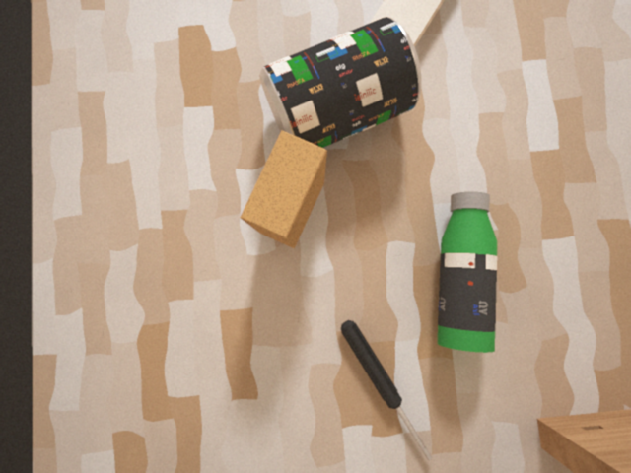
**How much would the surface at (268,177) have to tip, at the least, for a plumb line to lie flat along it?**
About 90 degrees.

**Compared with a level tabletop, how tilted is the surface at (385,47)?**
About 0 degrees.

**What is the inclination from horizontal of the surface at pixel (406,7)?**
About 0 degrees.

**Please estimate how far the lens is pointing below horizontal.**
About 84 degrees.

